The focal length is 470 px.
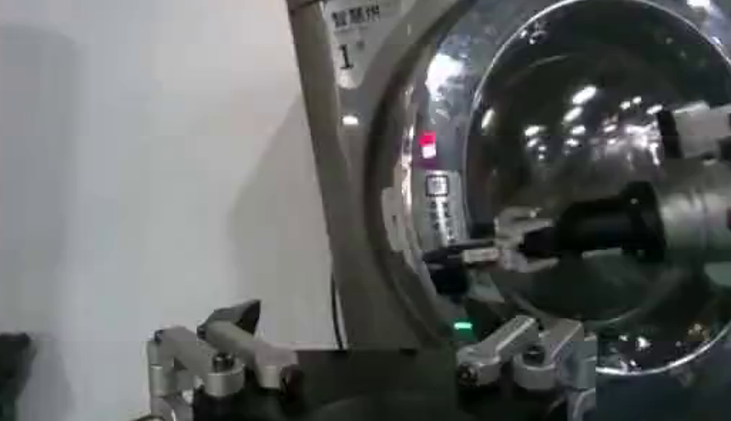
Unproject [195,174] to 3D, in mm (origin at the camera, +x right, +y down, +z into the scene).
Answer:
(-511, -108, 1393)

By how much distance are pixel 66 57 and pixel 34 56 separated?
99 mm

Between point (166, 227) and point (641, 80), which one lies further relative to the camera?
point (166, 227)

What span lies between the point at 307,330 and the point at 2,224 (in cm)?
97.8

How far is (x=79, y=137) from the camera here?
138.7 cm

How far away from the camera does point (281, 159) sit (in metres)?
1.40

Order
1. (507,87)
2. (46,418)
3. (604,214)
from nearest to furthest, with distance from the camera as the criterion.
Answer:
(604,214), (507,87), (46,418)

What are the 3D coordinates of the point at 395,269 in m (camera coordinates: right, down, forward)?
(0.038, 0.075, 0.614)

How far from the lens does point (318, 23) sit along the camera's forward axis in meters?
0.65

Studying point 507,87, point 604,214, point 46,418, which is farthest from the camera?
point 46,418

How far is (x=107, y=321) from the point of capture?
4.487 ft

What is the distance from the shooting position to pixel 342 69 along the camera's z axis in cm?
64.0

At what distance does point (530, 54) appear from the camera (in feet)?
2.06

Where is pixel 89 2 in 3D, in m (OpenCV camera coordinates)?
(-0.861, -0.648, 1.403)

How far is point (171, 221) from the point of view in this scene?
138.5cm

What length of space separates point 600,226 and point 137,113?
137.1 centimetres

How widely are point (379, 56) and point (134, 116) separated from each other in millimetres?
1048

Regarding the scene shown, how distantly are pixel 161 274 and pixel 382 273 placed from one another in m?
0.98

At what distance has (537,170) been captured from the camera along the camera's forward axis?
0.63 meters

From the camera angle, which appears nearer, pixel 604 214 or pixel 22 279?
pixel 604 214

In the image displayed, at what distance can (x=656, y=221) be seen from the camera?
1.271ft

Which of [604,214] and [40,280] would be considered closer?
[604,214]

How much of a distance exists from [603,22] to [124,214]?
4.304 ft
